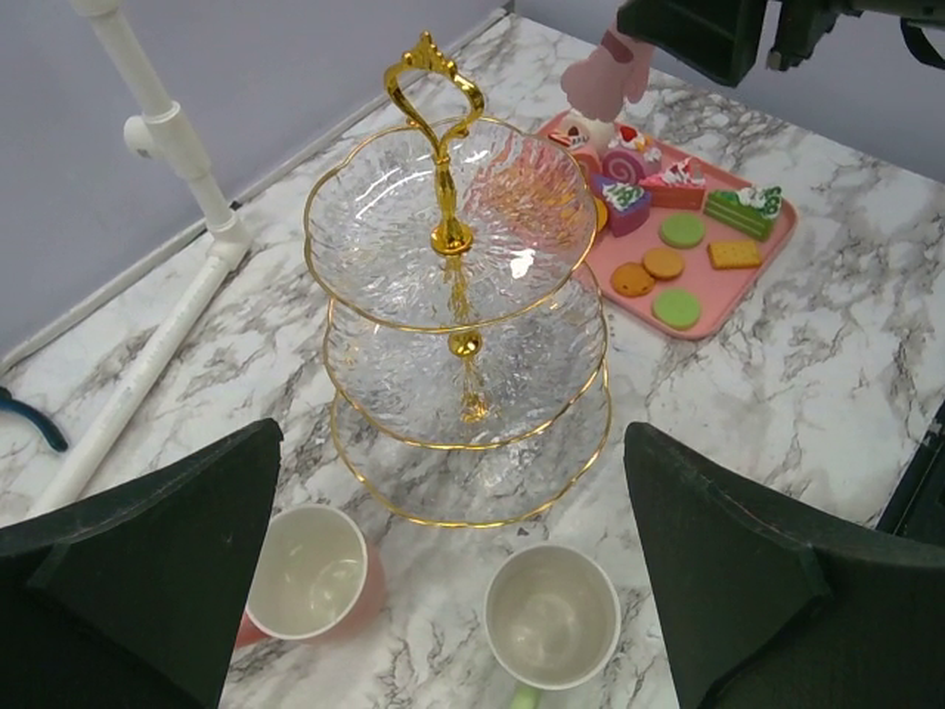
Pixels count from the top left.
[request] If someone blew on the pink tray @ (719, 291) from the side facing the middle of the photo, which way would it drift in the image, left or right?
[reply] right
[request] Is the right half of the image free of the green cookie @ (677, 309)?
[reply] no
